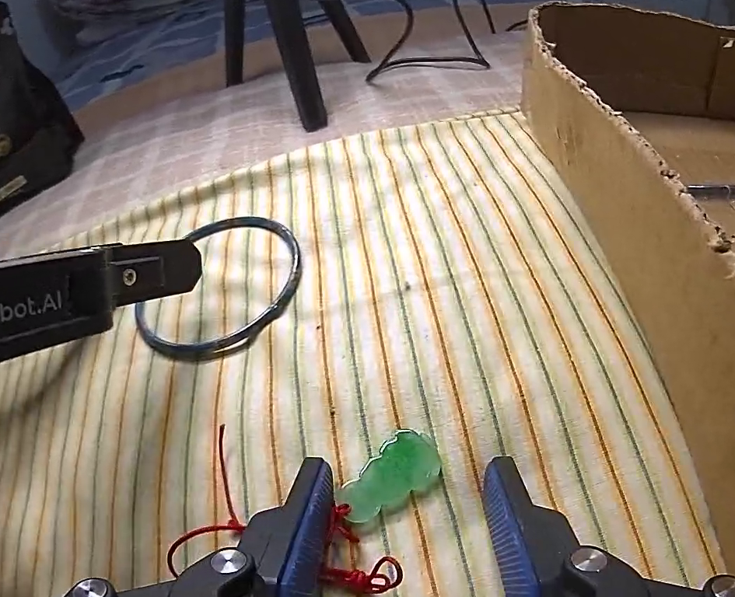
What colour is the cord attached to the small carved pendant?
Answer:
Bright red
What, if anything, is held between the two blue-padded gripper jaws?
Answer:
Nothing is gripped
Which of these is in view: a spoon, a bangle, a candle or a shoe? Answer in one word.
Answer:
Bangle
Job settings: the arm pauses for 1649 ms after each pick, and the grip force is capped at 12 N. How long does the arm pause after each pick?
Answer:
The arm pauses for 1649 ms after each pick.
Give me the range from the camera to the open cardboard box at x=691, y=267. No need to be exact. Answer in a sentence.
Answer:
The camera is 9cm from the open cardboard box at x=691, y=267.
